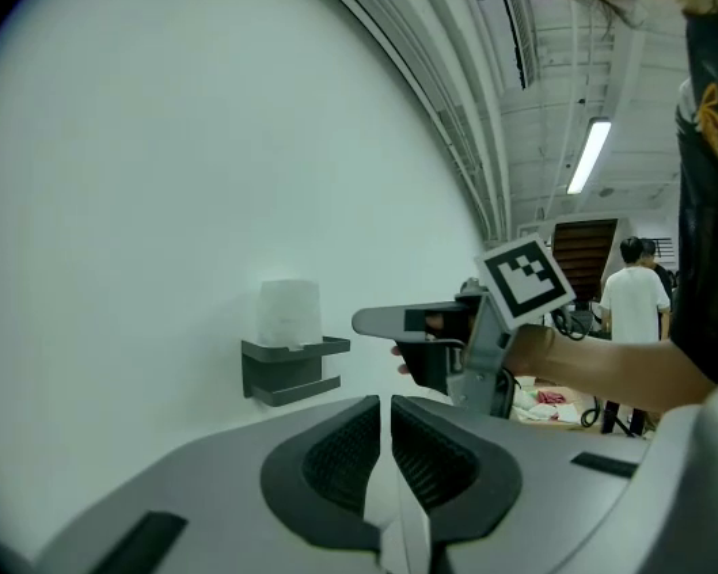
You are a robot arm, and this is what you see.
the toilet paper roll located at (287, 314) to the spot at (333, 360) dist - 19.5 cm
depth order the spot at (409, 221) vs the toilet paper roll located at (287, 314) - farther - The spot at (409, 221)
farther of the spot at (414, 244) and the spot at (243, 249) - The spot at (414, 244)
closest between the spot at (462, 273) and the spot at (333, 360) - The spot at (333, 360)
